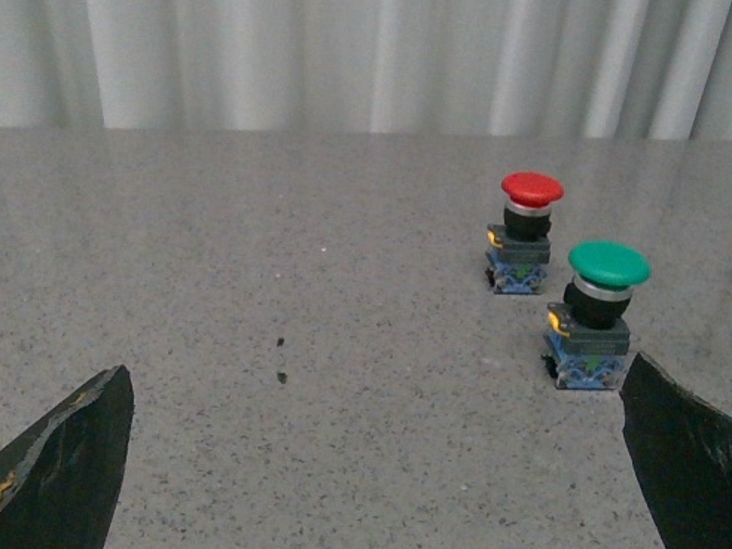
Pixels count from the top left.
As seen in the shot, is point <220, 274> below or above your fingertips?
Point <220, 274> appears above the fingertips in the shot.
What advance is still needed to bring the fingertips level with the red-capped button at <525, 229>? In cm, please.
Roughly 25.6 centimetres ahead of the tips.
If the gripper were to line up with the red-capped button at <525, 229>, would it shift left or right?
Going by the photo, right.
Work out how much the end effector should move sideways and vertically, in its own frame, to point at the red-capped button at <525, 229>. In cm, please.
To line the gripper up with the red-capped button at <525, 229> in its own frame, it should move 12.7 centimetres to the right and 10.5 centimetres down.
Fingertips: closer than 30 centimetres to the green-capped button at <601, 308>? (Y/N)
Y
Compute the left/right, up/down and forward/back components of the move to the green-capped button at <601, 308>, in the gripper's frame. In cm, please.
Shift 13.5 centimetres to the right, 10.0 centimetres down and 16.4 centimetres forward.
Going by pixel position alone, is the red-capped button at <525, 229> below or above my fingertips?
The red-capped button at <525, 229> appears above the fingertips in the 2D image.
